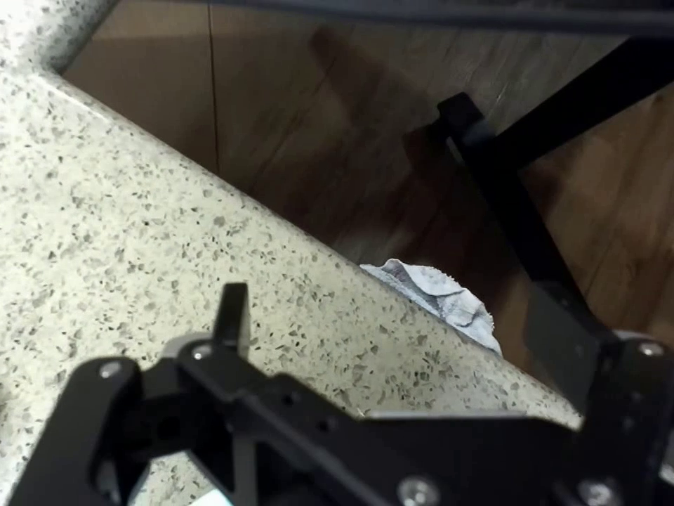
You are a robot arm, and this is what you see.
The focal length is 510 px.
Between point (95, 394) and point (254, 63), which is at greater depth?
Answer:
point (254, 63)
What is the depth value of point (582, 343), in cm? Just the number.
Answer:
13.6
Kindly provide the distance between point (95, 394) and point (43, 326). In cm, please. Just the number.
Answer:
16.9
